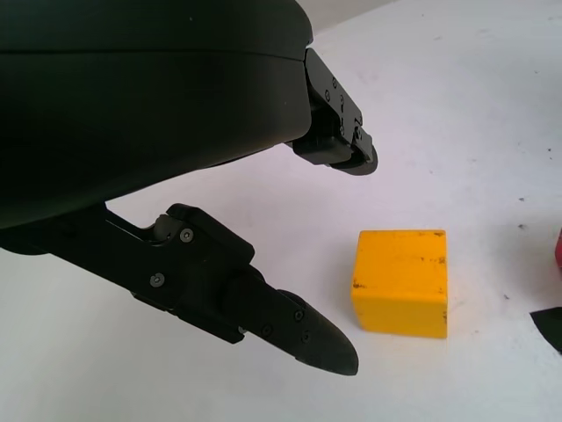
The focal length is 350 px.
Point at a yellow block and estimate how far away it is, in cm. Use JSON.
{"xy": [401, 281], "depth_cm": 18.9}
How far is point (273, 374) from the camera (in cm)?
23.1
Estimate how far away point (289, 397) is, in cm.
21.7
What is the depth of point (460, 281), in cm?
22.6
